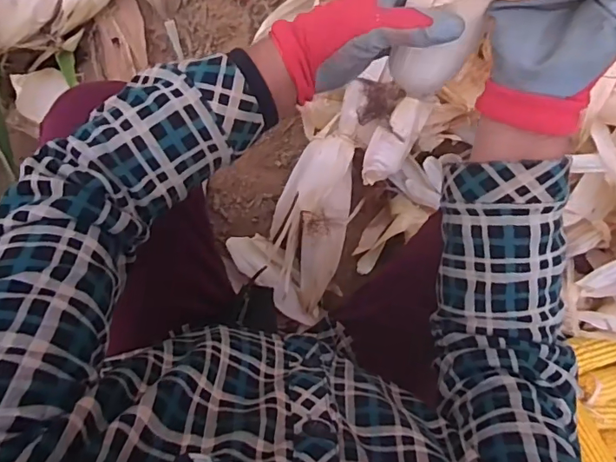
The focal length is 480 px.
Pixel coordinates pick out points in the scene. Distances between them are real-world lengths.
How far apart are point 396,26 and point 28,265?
0.905 ft

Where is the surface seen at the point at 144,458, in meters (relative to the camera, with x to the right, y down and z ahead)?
(-0.084, 0.117, 0.247)

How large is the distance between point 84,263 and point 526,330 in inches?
12.81

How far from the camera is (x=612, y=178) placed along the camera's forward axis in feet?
2.051

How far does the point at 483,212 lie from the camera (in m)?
0.362

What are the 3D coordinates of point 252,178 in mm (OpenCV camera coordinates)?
(-94, -90, 826)

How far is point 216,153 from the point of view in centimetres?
37.2

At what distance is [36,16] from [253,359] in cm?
67.1

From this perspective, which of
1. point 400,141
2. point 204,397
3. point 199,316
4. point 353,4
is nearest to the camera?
point 204,397

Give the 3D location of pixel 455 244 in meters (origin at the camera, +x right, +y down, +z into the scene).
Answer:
(0.119, 0.011, 0.389)

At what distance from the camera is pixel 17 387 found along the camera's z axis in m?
0.225

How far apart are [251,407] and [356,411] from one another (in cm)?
8.3

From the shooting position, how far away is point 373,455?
314 millimetres

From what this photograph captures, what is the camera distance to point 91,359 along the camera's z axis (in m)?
0.279

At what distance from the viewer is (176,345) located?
372 mm

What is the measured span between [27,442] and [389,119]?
2.091 ft

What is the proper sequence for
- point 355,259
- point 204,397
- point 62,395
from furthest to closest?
point 355,259, point 204,397, point 62,395

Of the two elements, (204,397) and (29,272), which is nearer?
(29,272)

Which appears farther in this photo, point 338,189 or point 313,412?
point 338,189

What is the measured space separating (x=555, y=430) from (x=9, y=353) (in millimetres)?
339

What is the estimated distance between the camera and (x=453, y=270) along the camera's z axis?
39.5 centimetres

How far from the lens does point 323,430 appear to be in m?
0.299

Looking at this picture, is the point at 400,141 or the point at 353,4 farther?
the point at 400,141
